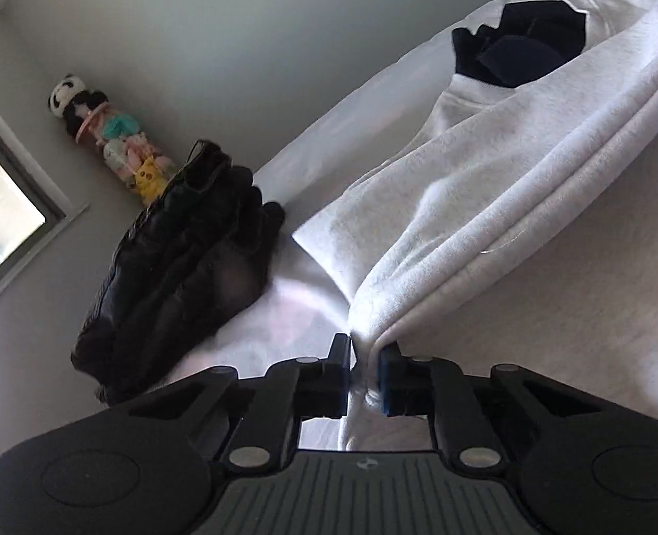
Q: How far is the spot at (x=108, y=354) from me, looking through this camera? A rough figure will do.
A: 43 cm.
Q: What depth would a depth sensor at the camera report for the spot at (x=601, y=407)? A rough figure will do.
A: 7 cm.
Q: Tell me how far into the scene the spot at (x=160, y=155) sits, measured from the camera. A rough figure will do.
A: 178 cm.
